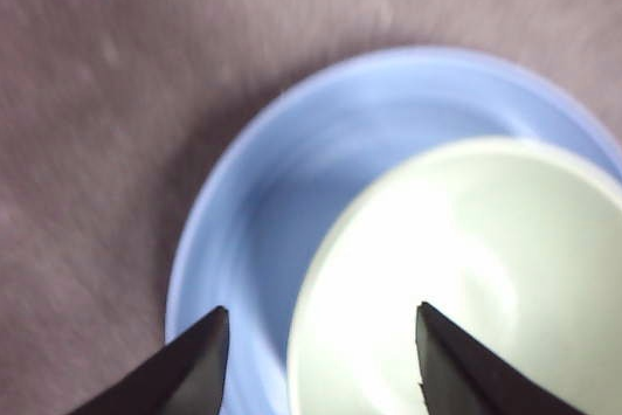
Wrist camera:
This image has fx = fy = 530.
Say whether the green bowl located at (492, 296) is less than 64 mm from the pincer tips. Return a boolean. false
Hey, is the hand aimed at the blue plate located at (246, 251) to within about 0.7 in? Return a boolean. false
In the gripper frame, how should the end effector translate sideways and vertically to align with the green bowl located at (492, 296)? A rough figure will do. It's 0.07 m to the right and 0.05 m down.
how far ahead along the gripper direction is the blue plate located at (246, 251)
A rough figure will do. That'd be 0.07 m.
